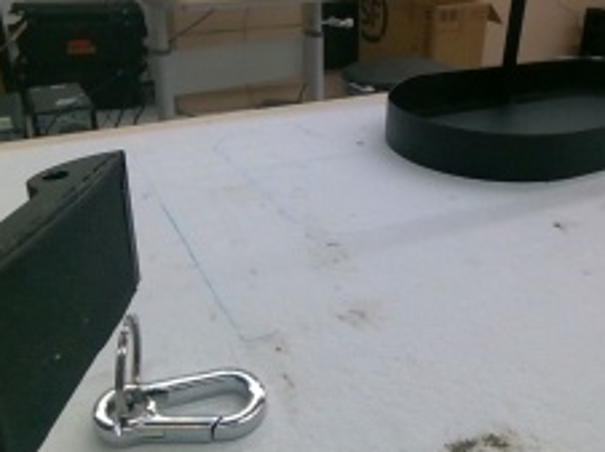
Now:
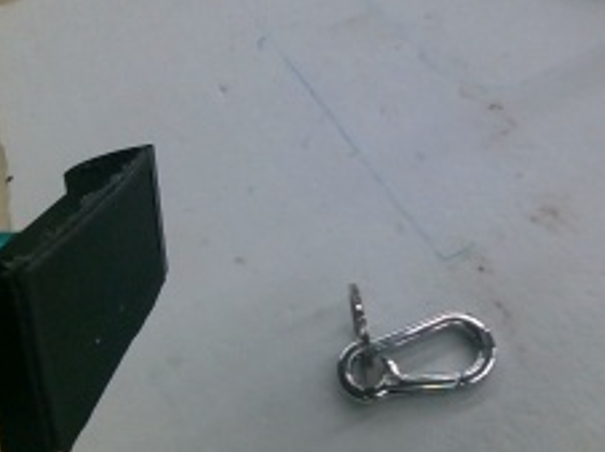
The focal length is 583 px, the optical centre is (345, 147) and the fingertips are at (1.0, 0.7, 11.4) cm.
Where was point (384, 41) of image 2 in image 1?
[252, 201]
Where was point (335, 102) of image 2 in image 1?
[193, 234]
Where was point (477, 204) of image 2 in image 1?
[292, 304]
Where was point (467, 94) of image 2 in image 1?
[311, 236]
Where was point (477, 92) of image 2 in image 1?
[321, 235]
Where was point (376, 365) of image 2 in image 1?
[137, 409]
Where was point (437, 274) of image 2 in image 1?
[235, 351]
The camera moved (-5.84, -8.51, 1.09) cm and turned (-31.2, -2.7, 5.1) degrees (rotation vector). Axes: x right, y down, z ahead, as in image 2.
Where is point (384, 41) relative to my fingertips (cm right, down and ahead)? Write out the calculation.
Match in image 1: (252, 201)
Lens distortion: small
Corrected for the turn = (252, 201) rotated by (31.2, 2.7, -5.1) degrees = (263, -127)
Disparity in y = -127 - 41 = -168 px
Pixels from centre = -127 - 147 = -274 px
Depth = (focal length * move down - pixels from centre * move ahead) / disparity = (583 * (-8.51) - (-274) * 1.09) / (-168) = (-4961.33 - (-298.66)) / (-168) = -4662.67 / (-168) = 27.8 cm
Right of the camera = (x - centre x) * depth / focal length = (384 - 345) * 27.8 / 583 = 1.9 cm
Down from the camera = (y - centre y) * depth / focal length = (41 - 147) * 27.8 / 583 = -5.1 cm
Offset = (right, down, depth) - fingertips = (1.9, -5.1, 27.8) - (1.0, 0.7, 11.4) = (0.9, -5.8, 16.4) cm
Would closing now pinch that exact spot? no
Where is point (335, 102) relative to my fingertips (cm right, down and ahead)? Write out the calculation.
Match in image 1: (193, 234)
Lens distortion: small
Corrected for the turn = (193, 234) rotated by (31.2, 2.7, -5.1) degrees = (208, -82)
Disparity in y = -82 - 102 = -184 px
Pixels from centre = -82 - 147 = -229 px
Depth = (focal length * move down - pixels from centre * move ahead) / disparity = (583 * (-8.51) - (-229) * 1.09) / (-184) = (-4961.33 - (-249.61)) / (-184) = -4711.72 / (-184) = 25.6 cm
Right of the camera = (x - centre x) * depth / focal length = (335 - 345) * 25.6 / 583 = -0.4 cm
Down from the camera = (y - centre y) * depth / focal length = (102 - 147) * 25.6 / 583 = -2.0 cm
Offset = (right, down, depth) - fingertips = (-0.4, -2.0, 25.6) - (1.0, 0.7, 11.4) = (-1.4, -2.7, 14.2) cm
Would closing now pinch that exact spot? no
